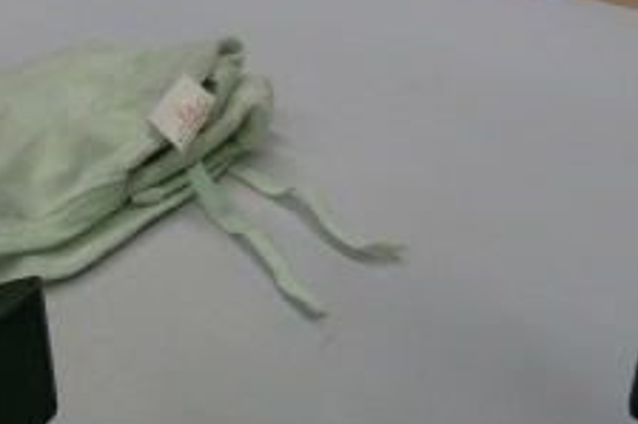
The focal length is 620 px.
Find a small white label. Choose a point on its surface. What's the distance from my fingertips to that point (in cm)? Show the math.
Where the fingertips would meet: at (332, 291), depth ≈ 11.2 cm
Small white label: at (180, 109), depth ≈ 20.4 cm
Ahead = object depth - fingertip depth = 20.4 - 11.2 = 9.2 cm
Right of the fingertips ≈ -4.3 cm
Down from the fingertips ≈ -5.5 cm
Straight-line distance = √(ahead² + right² + down²) = √(9.2² + (-4.3)² + (-5.5)²) = 11.5 cm
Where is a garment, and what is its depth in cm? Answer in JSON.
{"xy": [15, 186], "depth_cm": 20.8}
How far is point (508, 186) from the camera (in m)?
0.227
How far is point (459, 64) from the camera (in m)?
0.293
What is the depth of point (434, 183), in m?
0.229
